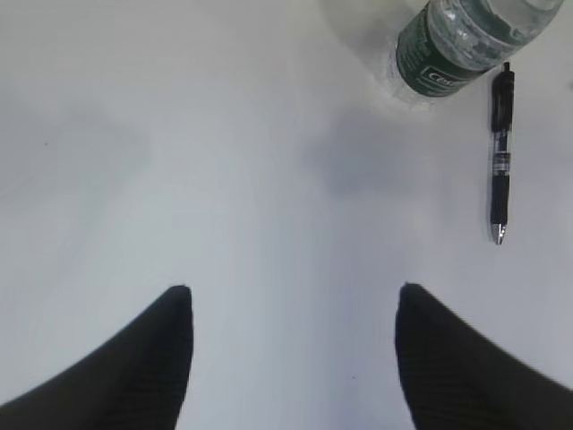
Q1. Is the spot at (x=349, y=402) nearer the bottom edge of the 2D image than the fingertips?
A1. yes

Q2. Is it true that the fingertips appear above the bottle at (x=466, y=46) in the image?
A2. no

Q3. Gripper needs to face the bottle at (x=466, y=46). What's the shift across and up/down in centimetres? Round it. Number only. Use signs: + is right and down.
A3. +10, -6

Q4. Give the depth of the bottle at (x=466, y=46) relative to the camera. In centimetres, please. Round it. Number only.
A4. 26

